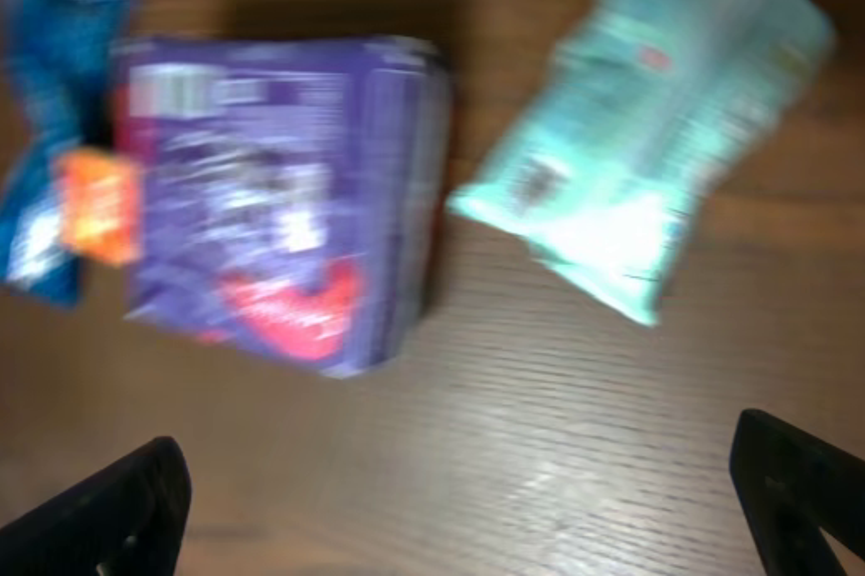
> Could you estimate how far the purple pack at column 285, row 134 is from the fingertips of the gripper?
(1) 15cm
(2) 32cm
(1)
> How far in front of the tool tip does the barcode at column 173, row 87 sit along the approach axis, ignoring sideways offset?
(1) 16cm
(2) 30cm
(3) 57cm
(4) 9cm
(1)
> How far are you from the orange packet at column 100, row 175? Measure from the fingertips.
(1) 8cm
(2) 15cm
(3) 47cm
(4) 26cm
(4)
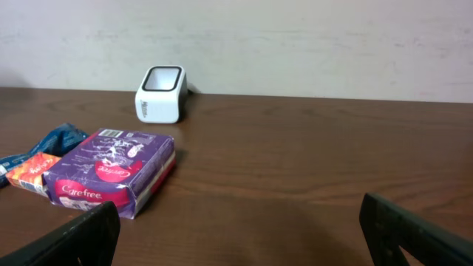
> Could you estimate how far the small orange packet at column 24, row 176 is from the fingertips of the gripper?
(1) 35cm
(2) 49cm
(3) 69cm
(1)
> How far in front of the tool tip does the purple pack at column 114, row 170 sit along the approach axis, ignoring sideways offset?
(1) 16cm
(2) 12cm
(1)
> How far are you from the barcode at column 112, row 133? Measure from the fingertips.
(1) 207cm
(2) 31cm
(3) 59cm
(4) 110cm
(2)
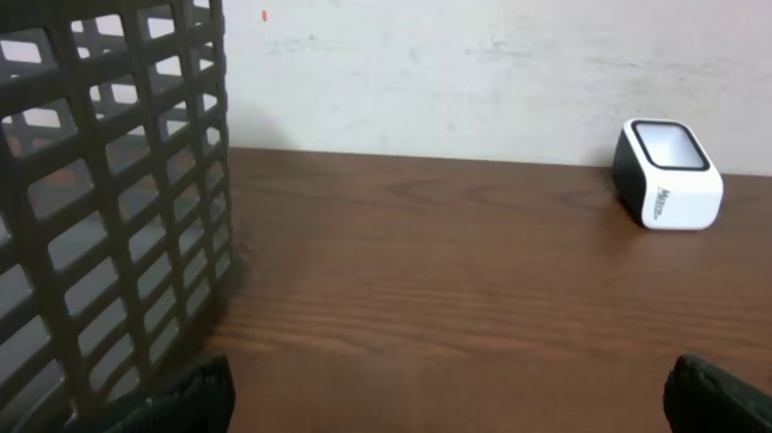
> Could you estimate how far the grey basket at column 111, row 177 is from the fingertips of the gripper?
(1) 31cm
(2) 58cm
(3) 16cm
(4) 110cm
(3)
